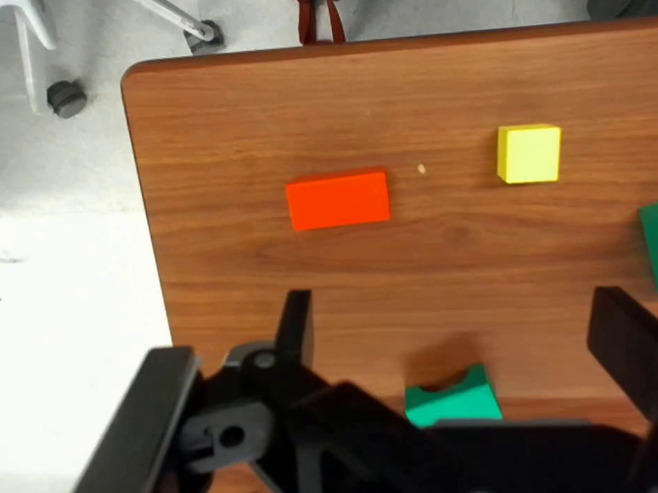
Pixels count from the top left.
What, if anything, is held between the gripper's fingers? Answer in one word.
nothing
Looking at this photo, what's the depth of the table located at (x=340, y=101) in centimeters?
32.2 centimeters
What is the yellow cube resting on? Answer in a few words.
a wooden tabletop
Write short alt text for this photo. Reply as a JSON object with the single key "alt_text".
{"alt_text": "View past a black robot gripper of colourful blocks spread out on a wood-grain table"}
